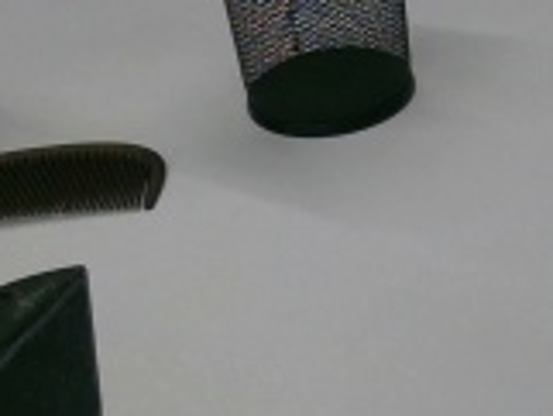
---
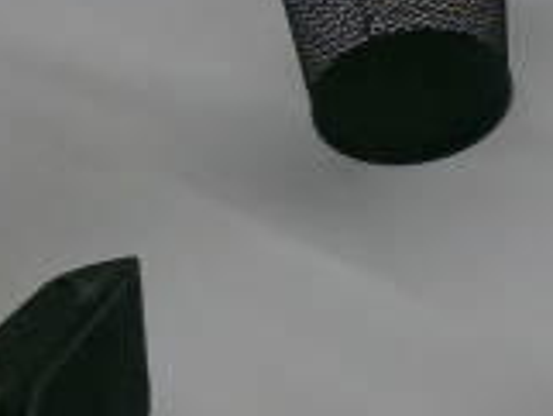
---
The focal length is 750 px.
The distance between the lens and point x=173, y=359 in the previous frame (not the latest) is 9.6 in.
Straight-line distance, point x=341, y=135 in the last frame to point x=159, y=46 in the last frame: 5.5 in.
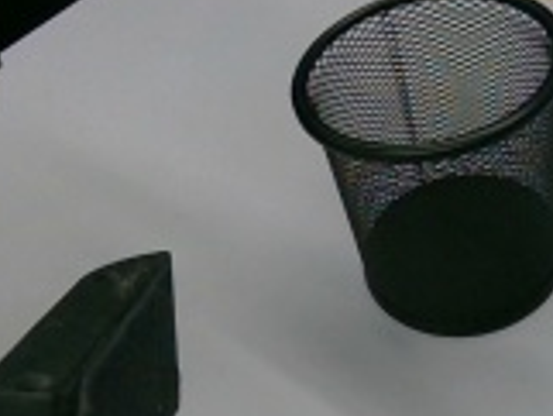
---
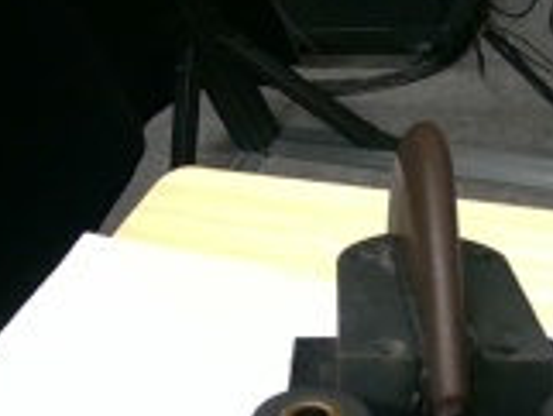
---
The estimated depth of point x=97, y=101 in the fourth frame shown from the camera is 61.3 in.
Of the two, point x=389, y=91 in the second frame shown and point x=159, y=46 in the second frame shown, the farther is point x=159, y=46 in the second frame shown.
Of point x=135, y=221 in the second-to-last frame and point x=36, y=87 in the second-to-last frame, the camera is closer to point x=135, y=221 in the second-to-last frame.
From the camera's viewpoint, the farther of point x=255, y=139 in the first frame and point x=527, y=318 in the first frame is point x=255, y=139 in the first frame.
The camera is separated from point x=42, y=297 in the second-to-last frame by 14.2 in.
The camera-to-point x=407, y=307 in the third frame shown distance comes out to 11.0 in.
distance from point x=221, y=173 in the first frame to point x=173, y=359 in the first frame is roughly 4.3 in
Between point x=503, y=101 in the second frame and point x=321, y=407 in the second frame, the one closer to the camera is point x=321, y=407 in the second frame.
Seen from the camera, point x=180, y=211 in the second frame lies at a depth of 11.6 in.
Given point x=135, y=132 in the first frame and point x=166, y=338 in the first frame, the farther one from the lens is point x=135, y=132 in the first frame.
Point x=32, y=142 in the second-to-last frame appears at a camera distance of 18.0 in.
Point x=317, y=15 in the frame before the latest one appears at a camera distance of 18.4 in.
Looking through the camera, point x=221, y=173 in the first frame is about 13.1 in away.
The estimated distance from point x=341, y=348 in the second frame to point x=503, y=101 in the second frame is 4.7 in.
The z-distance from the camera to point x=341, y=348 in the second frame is 9.1 in.
